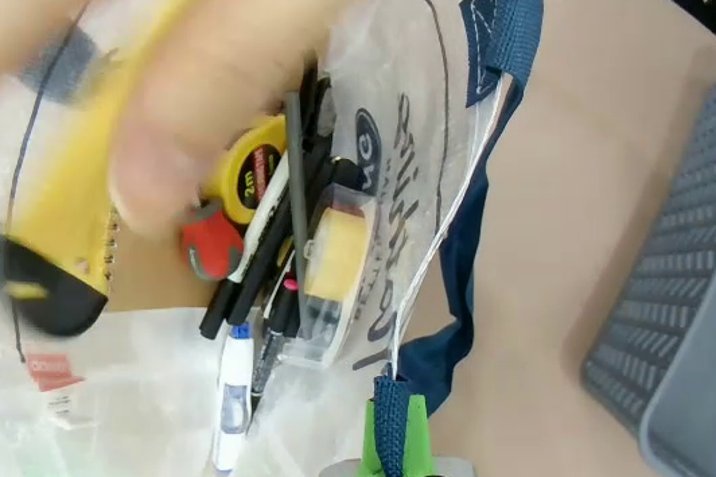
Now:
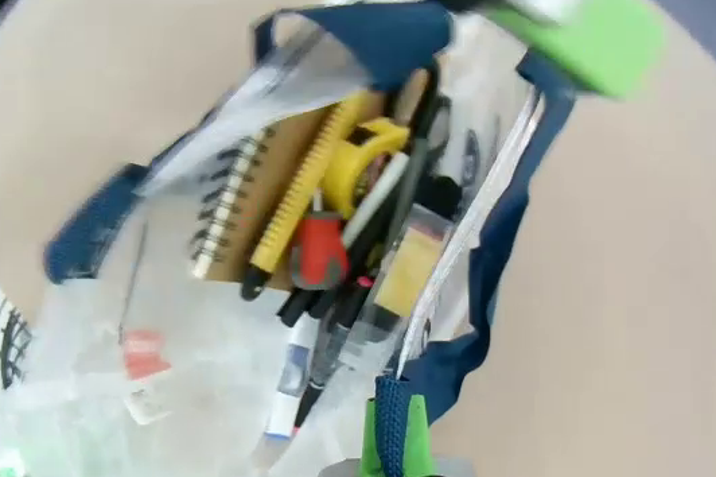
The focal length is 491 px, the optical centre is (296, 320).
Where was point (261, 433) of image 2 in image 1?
[207, 449]
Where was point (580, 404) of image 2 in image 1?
[527, 367]
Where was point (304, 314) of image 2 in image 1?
[224, 323]
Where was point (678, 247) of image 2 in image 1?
[613, 178]
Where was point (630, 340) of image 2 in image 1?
[572, 288]
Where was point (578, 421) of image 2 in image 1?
[527, 384]
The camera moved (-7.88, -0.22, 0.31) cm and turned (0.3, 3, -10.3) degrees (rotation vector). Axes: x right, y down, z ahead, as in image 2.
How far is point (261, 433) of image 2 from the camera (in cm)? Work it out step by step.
Same point in image 1: (207, 449)
Lens distortion: small
Corrected for the turn = (207, 449) rotated by (-0.3, -3, 10.3) degrees = (158, 433)
Parallax in x = 158 - 261 = -103 px
Pixels from centre = 158 - 296 = -138 px
Depth = (focal length * move right - pixels from centre * move ahead) / parallax = (491 * (-7.88) - (-138) * 0.31) / (-103) = (-3869.08 - (-42.78)) / (-103) = -3826.3 / (-103) = 37.1 cm
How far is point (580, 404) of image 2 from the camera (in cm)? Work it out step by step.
Same point in image 1: (527, 367)
Lens distortion: too large to triangulate
Depth ~ 33.3 cm
